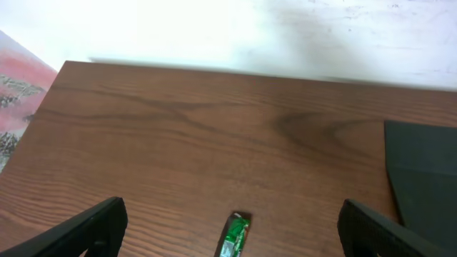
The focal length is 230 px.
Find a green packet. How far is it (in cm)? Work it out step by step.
Pixel: (232, 240)
Edge pixels: (223, 232), (245, 239)
Span in pixels = sqrt((245 - 223)**2 + (239 - 232)**2) = 23 px
True span ~ 3.2 cm
Distance from the camera = focal length * true span / span in pixels = 230 * 3.2 / 23 = 32.0 cm
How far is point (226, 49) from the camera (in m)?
0.44
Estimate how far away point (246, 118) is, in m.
0.42
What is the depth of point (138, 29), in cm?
45.0
